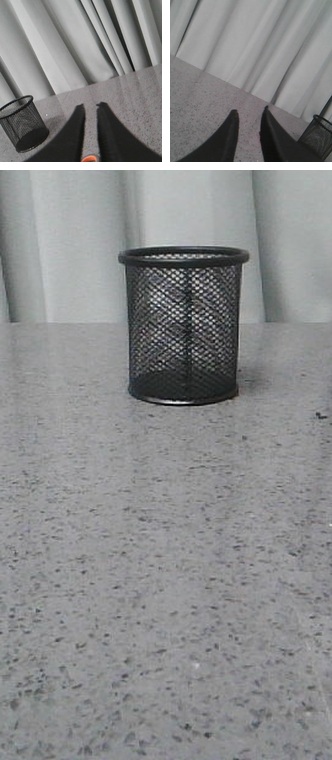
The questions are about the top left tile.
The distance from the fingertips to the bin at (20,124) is 32.7cm.
